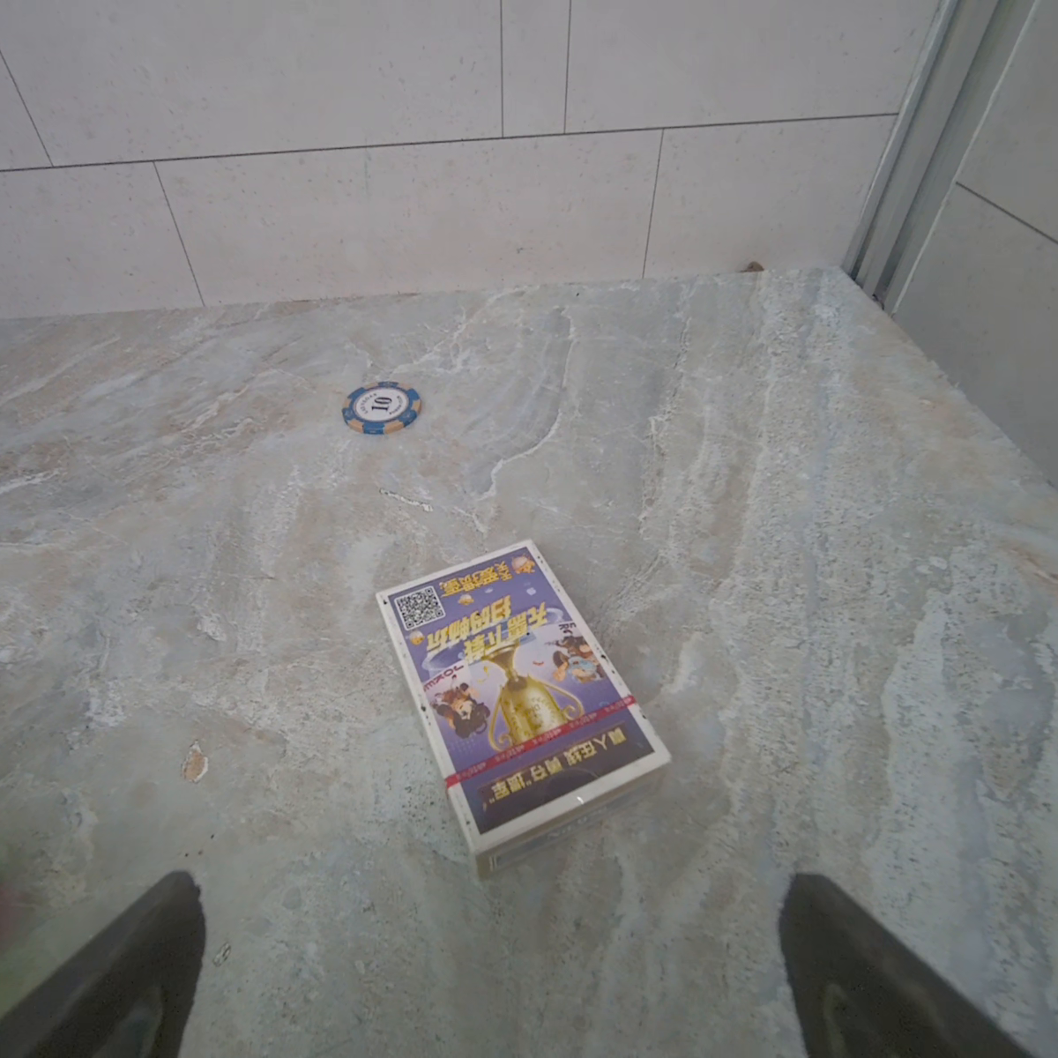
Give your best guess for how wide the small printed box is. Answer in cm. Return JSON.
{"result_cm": 5.9}

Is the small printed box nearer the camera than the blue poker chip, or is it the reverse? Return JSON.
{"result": "small printed box"}

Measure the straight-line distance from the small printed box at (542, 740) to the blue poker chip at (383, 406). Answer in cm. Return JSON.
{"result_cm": 19.9}

